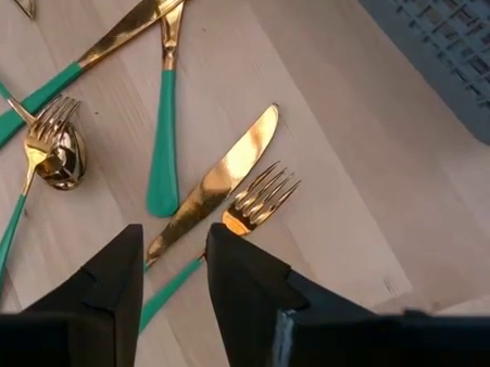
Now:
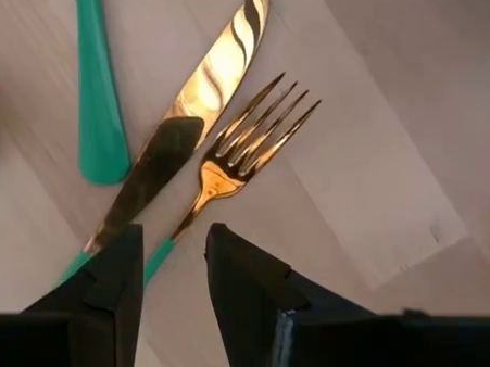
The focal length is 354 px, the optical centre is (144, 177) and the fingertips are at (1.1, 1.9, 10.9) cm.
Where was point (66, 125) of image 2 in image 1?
[141, 176]
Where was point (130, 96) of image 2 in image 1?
[184, 163]
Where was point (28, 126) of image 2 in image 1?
[118, 175]
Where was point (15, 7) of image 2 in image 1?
[122, 101]
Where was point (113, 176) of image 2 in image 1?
[165, 212]
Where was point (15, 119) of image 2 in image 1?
[110, 170]
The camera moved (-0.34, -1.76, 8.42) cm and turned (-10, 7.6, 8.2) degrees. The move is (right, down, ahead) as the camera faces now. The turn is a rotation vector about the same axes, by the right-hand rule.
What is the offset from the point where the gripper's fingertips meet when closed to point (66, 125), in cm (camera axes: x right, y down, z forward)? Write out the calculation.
Same point in image 1: (141, 176)
Lens distortion: small
Without the rotation = (141, 176) rotated by (10, -7.6, -8.2) degrees = (89, 117)
Parallax in x = 89 - 66 = 23 px
Pixels from centre = 89 - 144 = -55 px
Depth = (focal length · move right - pixels from centre · move ahead) / parallax = (354 · (-0.34) - (-55) · 8.42) / 23 = (-120.36 - (-463.1)) / 23 = 342.74 / 23 = 14.9 cm
Right of the camera = (x - centre x) · depth / focal length = (66 - 144) · 14.9 / 354 = -3.3 cm
Down from the camera = (y - centre y) · depth / focal length = (125 - 177) · 14.9 / 354 = -2.2 cm
Offset = (right, down, depth) - fingertips = (-3.3, -2.2, 14.9) - (1.1, 1.9, 10.9) = (-4.4, -4.1, 4.0) cm
Would the fingertips close on that exact spot? no
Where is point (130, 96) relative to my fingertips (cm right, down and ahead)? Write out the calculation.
Same point in image 1: (184, 163)
Lens distortion: small
Without the rotation = (184, 163) rotated by (10, -7.6, -8.2) degrees = (130, 98)
Parallax in y = 98 - 96 = 2 px, too small to triangulate
Estimated depth ≈ 15.1 cm
Right of the camera = (x - centre x) · depth / focal length = (130 - 144) · 15.1 / 354 = -0.6 cm
Down from the camera = (y - centre y) · depth / focal length = (96 - 177) · 15.1 / 354 = -3.5 cm
Offset = (right, down, depth) - fingertips = (-0.6, -3.5, 15.1) - (1.1, 1.9, 10.9) = (-1.7, -5.4, 4.2) cm
Would the fingertips close on that exact spot? no
